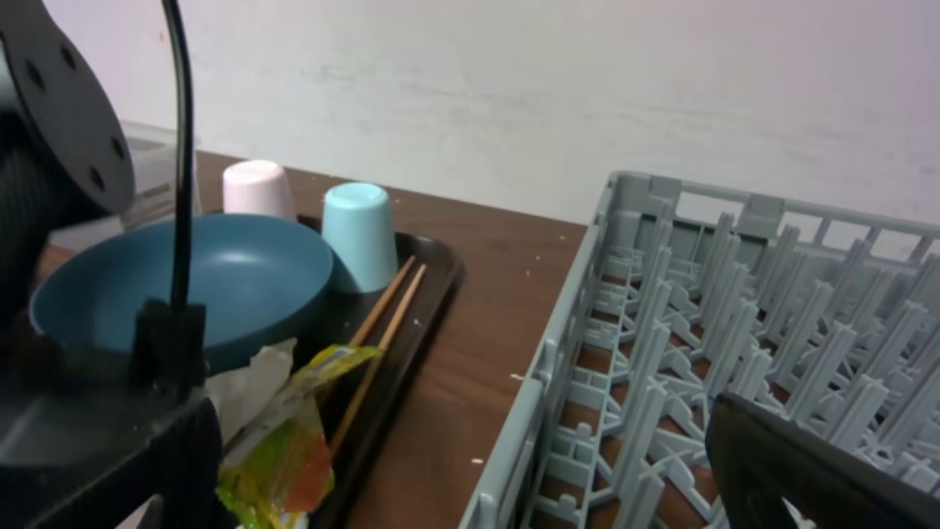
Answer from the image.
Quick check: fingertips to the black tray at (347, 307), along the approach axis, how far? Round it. 29 centimetres.
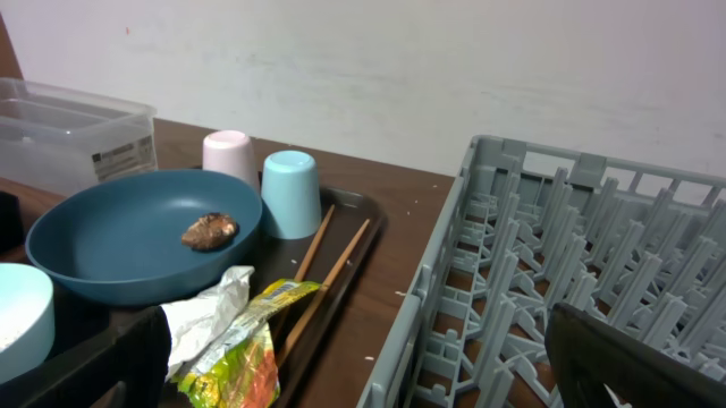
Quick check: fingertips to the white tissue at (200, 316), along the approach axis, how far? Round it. 13 centimetres.
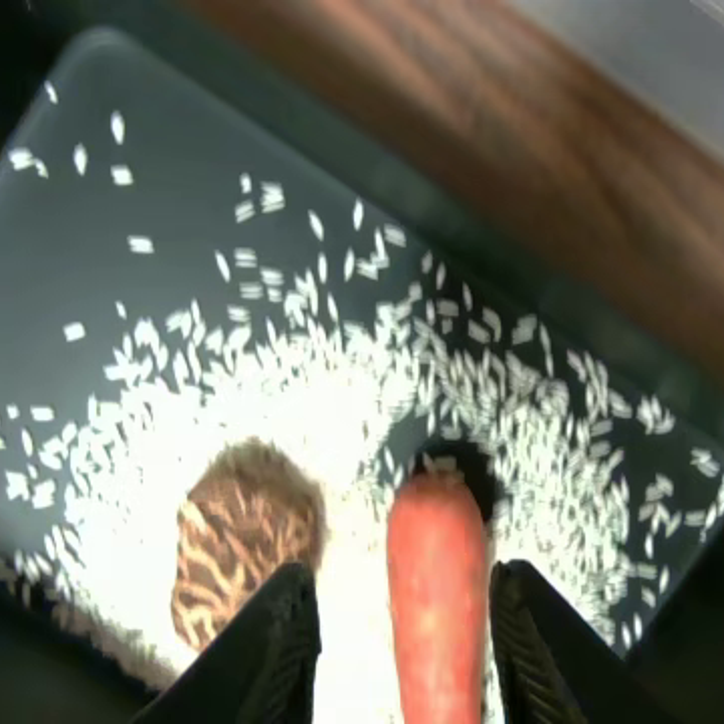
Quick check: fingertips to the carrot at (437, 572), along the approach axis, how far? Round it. 6 centimetres.
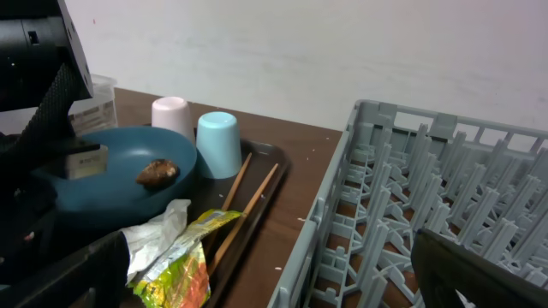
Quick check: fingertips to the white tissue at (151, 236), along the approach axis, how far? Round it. 14 centimetres.
